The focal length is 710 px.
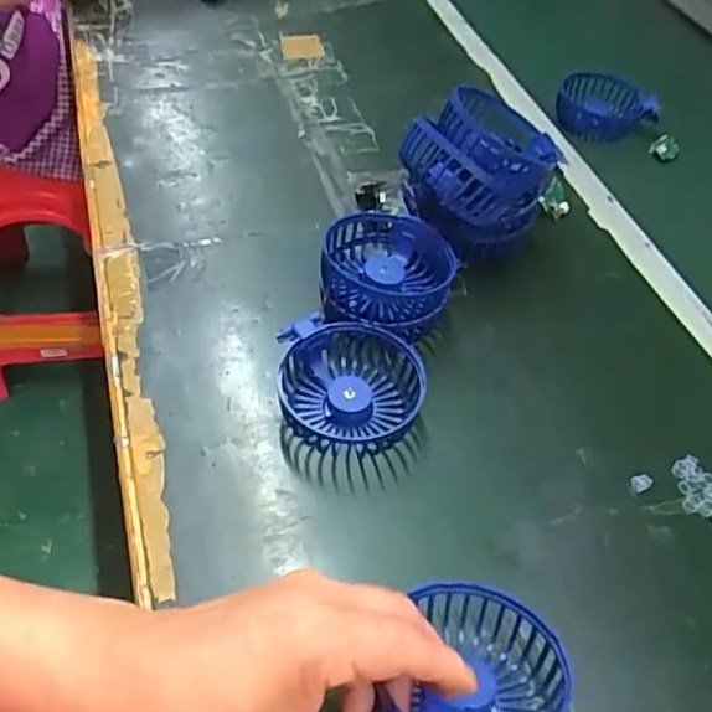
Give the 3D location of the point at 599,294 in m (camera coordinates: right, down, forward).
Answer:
(0.183, -0.046, 0.532)

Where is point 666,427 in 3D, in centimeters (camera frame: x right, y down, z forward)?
(19.8, 4.5, 45.2)

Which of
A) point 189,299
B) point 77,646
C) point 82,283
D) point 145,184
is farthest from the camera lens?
point 82,283

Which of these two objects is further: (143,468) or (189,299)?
(189,299)

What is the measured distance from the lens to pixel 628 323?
515mm

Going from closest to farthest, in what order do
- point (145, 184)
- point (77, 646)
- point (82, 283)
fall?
point (77, 646)
point (145, 184)
point (82, 283)

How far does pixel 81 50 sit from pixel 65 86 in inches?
9.66

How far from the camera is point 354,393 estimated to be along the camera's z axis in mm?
440

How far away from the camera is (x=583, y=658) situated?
1.199 feet

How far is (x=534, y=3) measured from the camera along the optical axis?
1.55 meters

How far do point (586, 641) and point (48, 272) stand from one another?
1.36 metres

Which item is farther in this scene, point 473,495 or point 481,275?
point 481,275

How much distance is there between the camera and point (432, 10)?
0.77 m

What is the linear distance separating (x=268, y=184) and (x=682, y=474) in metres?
0.37

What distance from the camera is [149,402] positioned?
44.4 cm

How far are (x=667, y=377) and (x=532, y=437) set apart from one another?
0.361ft

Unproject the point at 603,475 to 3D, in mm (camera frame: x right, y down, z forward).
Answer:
(150, 72, 430)

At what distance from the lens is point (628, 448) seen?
1.450 ft

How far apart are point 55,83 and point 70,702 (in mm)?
842

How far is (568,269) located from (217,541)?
1.098ft

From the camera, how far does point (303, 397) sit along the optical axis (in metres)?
0.46

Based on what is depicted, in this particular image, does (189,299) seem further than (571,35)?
No

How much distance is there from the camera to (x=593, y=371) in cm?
48.4
